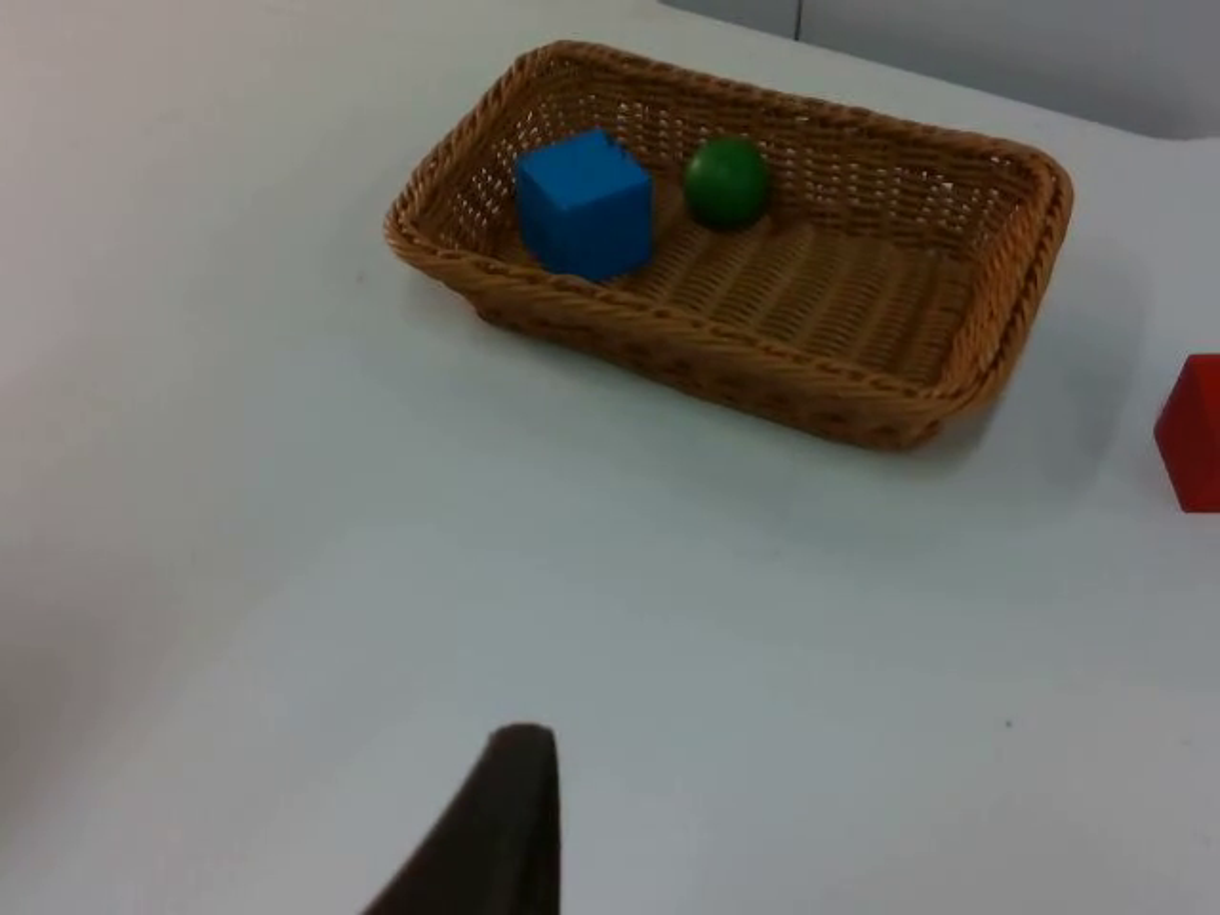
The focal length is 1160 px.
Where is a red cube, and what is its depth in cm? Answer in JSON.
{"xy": [1188, 427], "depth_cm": 49.2}
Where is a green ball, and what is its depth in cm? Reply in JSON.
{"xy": [727, 182], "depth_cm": 58.5}
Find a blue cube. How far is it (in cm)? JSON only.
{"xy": [582, 189], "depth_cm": 54.1}
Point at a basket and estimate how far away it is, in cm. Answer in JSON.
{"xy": [866, 315], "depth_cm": 56.4}
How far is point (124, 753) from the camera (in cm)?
42.6
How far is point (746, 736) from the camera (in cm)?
42.8
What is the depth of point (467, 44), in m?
0.758
